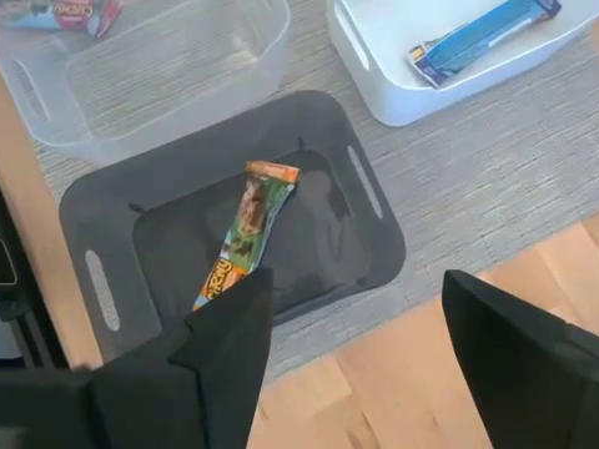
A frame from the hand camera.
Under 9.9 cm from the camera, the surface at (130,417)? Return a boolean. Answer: True
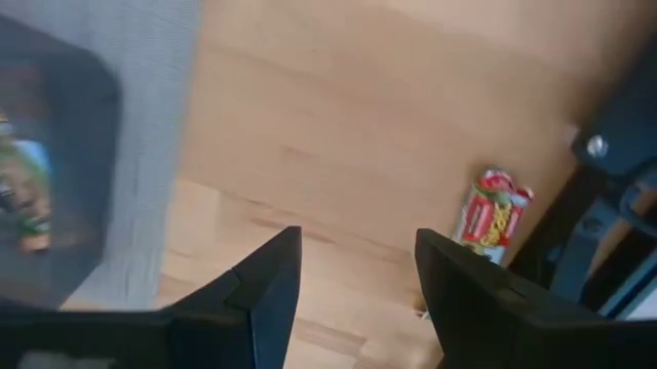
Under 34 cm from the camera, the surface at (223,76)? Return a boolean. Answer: True
